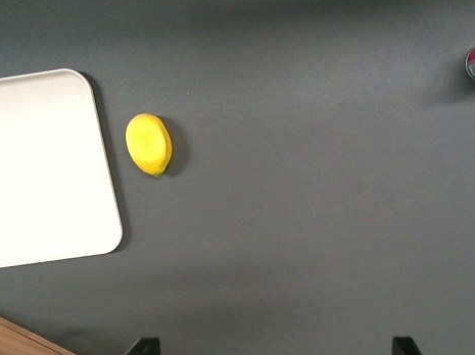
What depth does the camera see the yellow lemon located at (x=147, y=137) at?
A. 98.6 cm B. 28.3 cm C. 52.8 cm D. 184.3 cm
C. 52.8 cm
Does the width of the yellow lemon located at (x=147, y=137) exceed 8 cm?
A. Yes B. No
B. No
